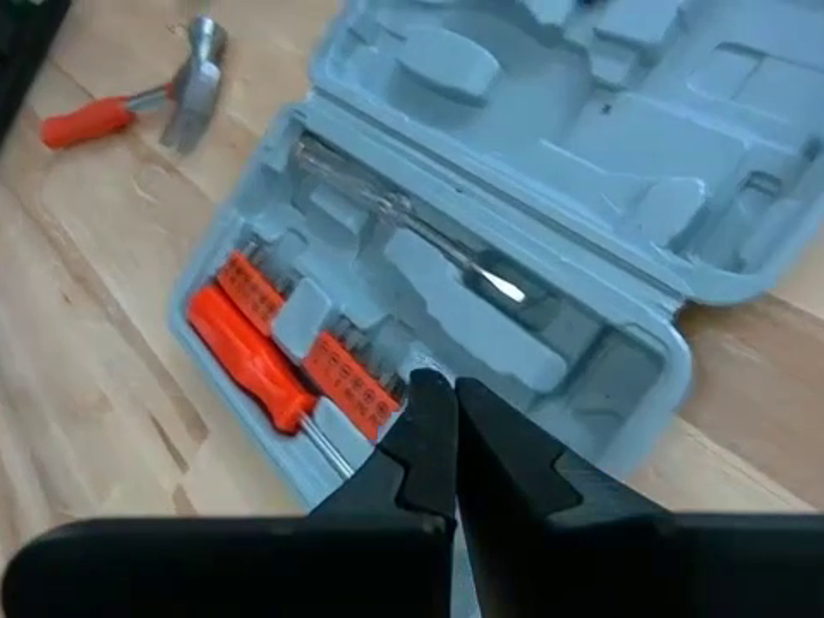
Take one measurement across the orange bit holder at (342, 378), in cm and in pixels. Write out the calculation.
True size ≈ 1.7 cm
Opposite edges: (335, 400), (365, 370)
Size in pixels = √((365 − 335)² + (400 − 370)²) = 42 px
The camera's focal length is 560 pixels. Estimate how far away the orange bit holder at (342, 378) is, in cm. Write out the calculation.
Distance = focal length × true size ÷ size in pixels = 560 × 1.7 ÷ 42 = 22.7 cm
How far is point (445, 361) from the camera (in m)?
0.198
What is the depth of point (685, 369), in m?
0.149
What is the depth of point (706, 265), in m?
0.160
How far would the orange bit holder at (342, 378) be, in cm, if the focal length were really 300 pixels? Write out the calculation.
Distance = focal length × true size ÷ size in pixels = 300 × 1.7 ÷ 42 = 12.1 cm
